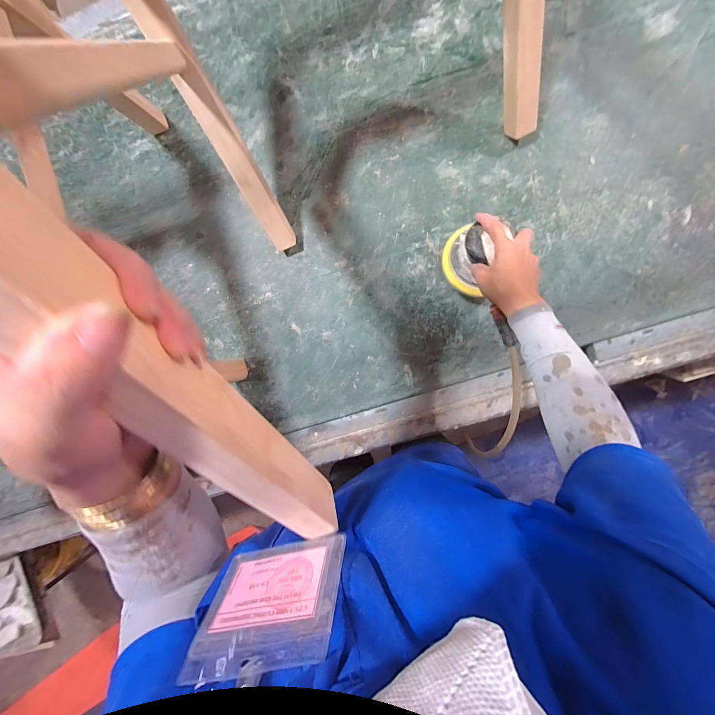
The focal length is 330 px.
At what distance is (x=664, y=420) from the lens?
128.6 cm

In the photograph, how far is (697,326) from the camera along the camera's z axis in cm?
56.6

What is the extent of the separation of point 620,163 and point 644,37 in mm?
201

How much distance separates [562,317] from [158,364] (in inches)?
24.65

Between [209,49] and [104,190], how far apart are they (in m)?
0.33

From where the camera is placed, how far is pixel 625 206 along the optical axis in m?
0.56

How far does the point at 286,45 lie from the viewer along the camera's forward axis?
1.969ft

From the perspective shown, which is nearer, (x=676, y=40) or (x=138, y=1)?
(x=138, y=1)

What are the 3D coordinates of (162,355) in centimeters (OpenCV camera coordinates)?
(-8.4, -0.1, 14.3)

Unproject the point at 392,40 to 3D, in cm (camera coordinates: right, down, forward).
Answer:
(6.0, -55.1, 58.0)

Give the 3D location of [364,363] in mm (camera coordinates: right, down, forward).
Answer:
(14, 10, 621)

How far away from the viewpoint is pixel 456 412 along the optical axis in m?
0.61

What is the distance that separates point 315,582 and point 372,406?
405 millimetres

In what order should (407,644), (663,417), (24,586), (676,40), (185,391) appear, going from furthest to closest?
(663,417), (24,586), (676,40), (407,644), (185,391)

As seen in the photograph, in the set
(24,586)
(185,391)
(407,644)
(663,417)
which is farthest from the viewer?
(663,417)

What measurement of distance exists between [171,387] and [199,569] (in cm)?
23.9

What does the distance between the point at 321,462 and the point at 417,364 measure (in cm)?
26.7

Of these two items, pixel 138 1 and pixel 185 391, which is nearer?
pixel 185 391

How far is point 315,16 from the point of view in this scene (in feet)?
1.94

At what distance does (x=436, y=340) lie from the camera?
605mm

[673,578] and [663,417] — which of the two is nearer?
[673,578]

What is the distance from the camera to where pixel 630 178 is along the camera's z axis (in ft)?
1.82

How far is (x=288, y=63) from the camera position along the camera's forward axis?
0.60 m
